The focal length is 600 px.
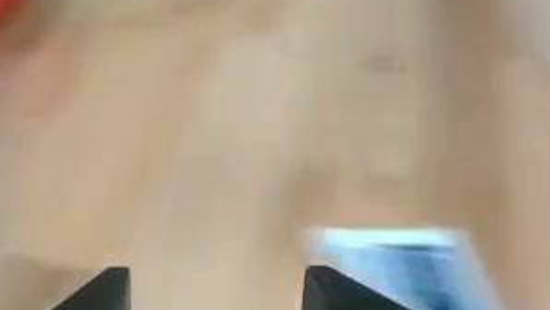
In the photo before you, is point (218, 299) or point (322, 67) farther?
point (322, 67)

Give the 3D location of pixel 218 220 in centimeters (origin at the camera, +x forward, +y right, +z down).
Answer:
(20.4, -2.0, 2.2)

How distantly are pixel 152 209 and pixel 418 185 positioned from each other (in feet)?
0.323

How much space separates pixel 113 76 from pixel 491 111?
0.523 feet

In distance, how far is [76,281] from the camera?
0.579 ft

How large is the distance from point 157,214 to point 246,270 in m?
0.036

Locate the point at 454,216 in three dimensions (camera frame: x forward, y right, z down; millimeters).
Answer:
(224, 62, 22)

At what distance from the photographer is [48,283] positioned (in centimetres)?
17.4

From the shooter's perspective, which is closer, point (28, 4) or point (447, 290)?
point (447, 290)

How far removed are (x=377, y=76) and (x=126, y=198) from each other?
0.425ft

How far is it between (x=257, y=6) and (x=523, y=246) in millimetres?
165

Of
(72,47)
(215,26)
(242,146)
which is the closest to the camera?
(242,146)

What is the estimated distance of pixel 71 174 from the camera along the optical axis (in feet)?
0.680

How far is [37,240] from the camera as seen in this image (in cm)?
18.4

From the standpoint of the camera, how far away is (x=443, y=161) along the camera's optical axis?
0.244 m

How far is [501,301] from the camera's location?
0.200 m

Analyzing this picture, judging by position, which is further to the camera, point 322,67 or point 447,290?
point 322,67

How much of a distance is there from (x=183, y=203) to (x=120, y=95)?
64 mm

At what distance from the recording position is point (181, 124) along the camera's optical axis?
0.772 ft

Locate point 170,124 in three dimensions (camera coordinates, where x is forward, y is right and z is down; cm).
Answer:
(23.4, -4.2, -1.2)

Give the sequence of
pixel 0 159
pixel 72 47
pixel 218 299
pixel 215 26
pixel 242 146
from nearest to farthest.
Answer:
pixel 218 299 → pixel 0 159 → pixel 242 146 → pixel 72 47 → pixel 215 26

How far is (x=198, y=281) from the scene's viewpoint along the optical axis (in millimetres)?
185

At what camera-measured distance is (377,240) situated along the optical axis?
0.209 m
